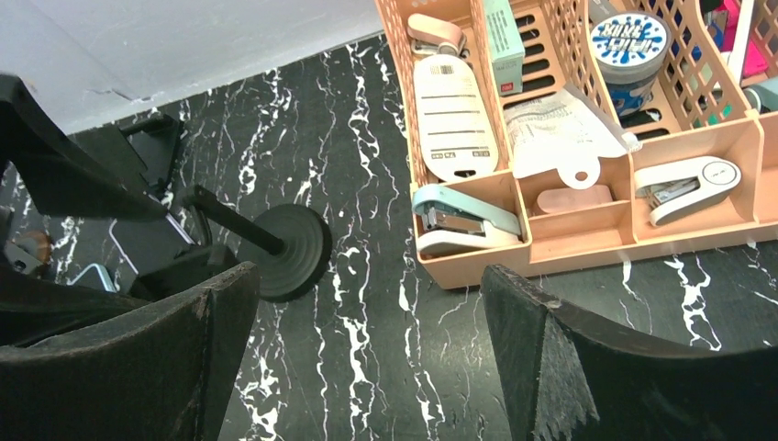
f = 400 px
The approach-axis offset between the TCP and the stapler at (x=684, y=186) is 5.2 in.
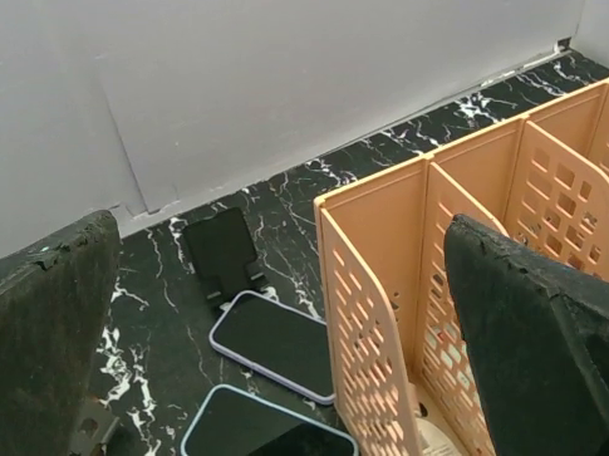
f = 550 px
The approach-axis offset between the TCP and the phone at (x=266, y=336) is 5.5 in.
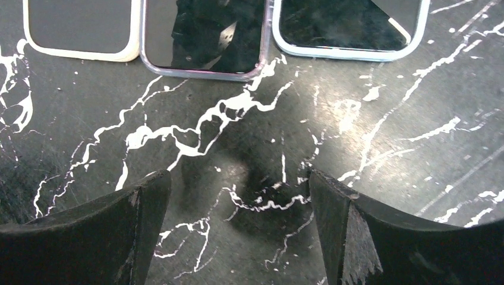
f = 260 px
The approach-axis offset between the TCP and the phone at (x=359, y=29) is 1.9 in.
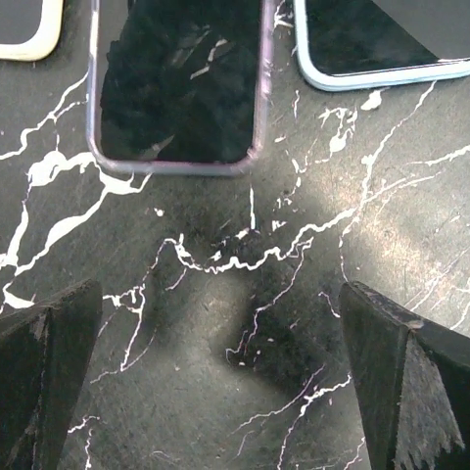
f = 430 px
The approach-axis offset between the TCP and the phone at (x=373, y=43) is 3.3 in.
